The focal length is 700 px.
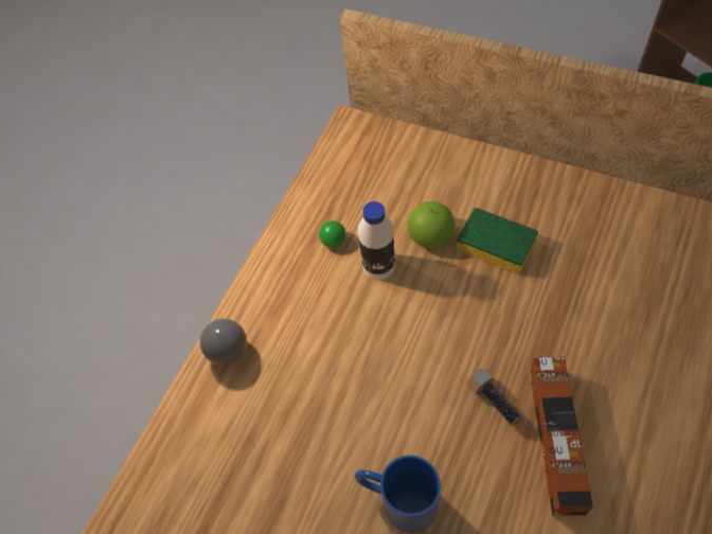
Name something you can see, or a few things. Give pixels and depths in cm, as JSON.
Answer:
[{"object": "ball", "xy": [332, 234], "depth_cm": 106.4}, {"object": "bottle", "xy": [376, 242], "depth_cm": 97.5}, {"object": "bolt", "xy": [494, 395], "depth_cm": 92.6}, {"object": "box", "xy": [559, 438], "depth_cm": 87.3}]

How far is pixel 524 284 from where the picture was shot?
1.038 meters

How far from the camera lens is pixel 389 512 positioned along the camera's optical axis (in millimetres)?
823

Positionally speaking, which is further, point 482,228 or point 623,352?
point 482,228

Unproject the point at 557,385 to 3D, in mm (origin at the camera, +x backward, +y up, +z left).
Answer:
(-909, -152, -259)

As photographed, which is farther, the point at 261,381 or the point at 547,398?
the point at 261,381

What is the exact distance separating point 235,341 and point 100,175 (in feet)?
4.365

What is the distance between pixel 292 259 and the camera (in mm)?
1092

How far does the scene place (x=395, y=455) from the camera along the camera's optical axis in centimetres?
91.9

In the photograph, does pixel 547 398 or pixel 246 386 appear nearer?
pixel 547 398

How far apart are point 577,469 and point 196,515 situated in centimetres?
48.0

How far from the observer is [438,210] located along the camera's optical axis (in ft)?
3.412

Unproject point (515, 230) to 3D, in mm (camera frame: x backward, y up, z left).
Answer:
(-1052, 54, -237)

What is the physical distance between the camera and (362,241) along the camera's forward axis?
3.234ft

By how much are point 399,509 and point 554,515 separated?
18.8cm

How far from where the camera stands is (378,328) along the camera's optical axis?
3.337 ft

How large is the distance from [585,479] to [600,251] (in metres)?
0.359

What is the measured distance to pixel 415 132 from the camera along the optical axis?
3.966 feet
